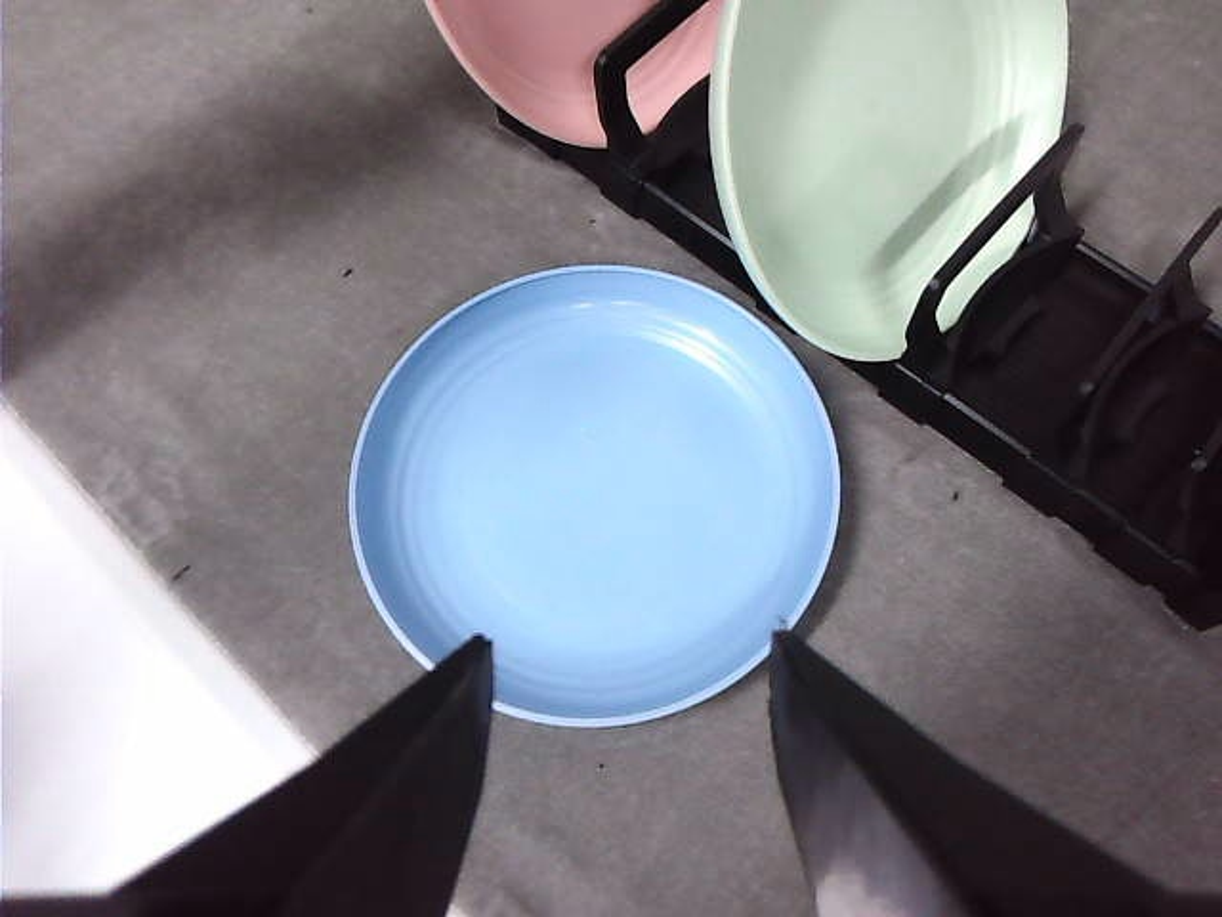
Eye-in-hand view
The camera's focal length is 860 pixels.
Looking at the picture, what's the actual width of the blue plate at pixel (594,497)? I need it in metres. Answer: 0.197 m.
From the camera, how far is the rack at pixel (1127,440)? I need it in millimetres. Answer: 361 mm.
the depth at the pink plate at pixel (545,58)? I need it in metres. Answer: 0.404 m.
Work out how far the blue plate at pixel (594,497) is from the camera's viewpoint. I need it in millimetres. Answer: 370 mm.
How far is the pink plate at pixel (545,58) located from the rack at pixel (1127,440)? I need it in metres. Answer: 0.308 m.
